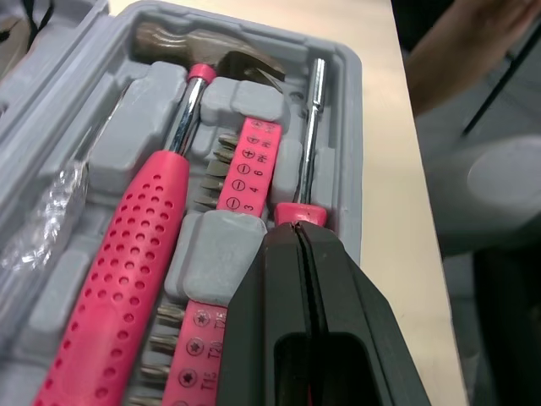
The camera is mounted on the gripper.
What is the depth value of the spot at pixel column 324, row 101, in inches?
The spot at pixel column 324, row 101 sits 5.8 inches from the camera.

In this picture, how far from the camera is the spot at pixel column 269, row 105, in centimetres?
The spot at pixel column 269, row 105 appears at a camera distance of 13.6 centimetres.

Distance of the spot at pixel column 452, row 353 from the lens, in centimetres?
Relative to the camera, the spot at pixel column 452, row 353 sits at a depth of 11.1 centimetres.

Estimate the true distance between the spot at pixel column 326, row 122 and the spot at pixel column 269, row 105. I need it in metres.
The distance of the spot at pixel column 326, row 122 from the spot at pixel column 269, row 105 is about 0.026 metres.

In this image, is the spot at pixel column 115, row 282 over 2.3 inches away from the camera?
yes

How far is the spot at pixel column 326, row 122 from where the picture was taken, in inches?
The distance between the lens and the spot at pixel column 326, row 122 is 5.6 inches.

